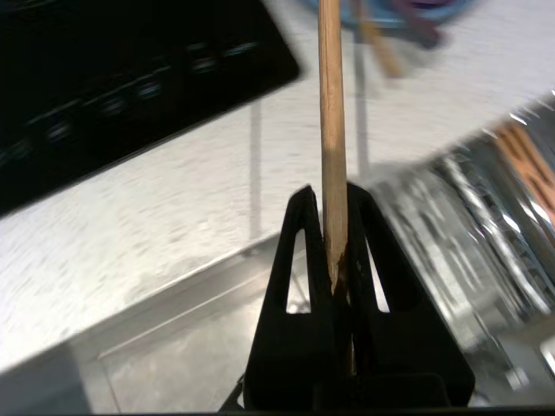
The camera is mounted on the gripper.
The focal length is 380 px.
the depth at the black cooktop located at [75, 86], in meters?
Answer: 0.306 m
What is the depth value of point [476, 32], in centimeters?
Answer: 28.9 cm
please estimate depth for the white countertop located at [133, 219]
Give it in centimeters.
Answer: 28.8 cm
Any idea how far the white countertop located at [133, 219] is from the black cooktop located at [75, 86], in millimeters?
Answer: 119 mm
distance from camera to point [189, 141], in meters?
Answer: 0.298 m
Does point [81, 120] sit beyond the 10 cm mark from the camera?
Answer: yes
